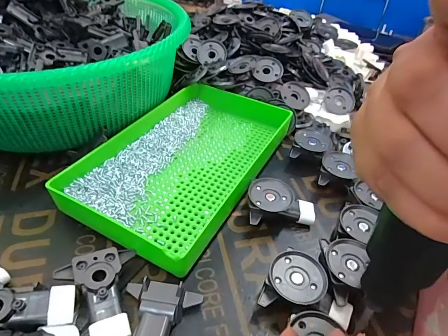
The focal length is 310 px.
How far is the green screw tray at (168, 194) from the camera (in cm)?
35.4
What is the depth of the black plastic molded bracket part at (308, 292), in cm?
24.2
